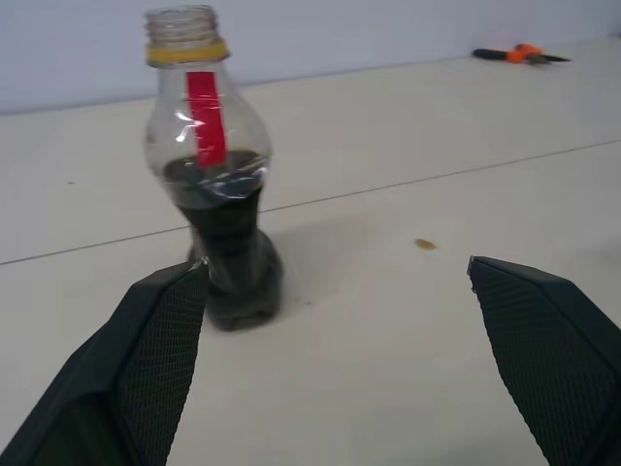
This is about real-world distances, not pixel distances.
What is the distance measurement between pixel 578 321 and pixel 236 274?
0.487 feet

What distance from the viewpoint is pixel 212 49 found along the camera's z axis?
0.144 m

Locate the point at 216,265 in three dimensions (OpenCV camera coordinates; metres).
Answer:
(-0.045, 0.015, 0.182)

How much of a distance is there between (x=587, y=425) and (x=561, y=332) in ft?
0.050

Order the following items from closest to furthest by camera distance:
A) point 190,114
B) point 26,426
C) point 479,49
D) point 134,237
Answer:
point 26,426
point 190,114
point 134,237
point 479,49

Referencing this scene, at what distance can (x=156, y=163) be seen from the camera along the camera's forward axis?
0.153 m

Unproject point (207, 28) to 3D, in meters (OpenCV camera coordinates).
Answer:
(-0.039, -0.077, 0.142)

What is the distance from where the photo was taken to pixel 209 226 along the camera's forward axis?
16.4 cm

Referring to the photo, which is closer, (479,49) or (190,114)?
(190,114)

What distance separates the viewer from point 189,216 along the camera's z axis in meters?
0.163

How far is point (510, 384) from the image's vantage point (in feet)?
0.275

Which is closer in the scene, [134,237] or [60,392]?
[60,392]

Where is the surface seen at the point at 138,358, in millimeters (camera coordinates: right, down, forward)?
(-28, 21, 62)

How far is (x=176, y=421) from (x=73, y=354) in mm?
26

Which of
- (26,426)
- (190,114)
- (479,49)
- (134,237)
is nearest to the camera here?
(26,426)

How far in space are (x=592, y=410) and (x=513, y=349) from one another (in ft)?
0.071

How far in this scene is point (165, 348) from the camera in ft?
0.237

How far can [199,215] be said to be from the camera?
15.9 cm

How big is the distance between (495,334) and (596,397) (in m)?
0.031

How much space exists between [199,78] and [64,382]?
12.1 centimetres

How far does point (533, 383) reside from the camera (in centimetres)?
7.6

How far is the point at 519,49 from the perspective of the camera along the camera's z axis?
27.30 inches

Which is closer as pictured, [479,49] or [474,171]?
[474,171]
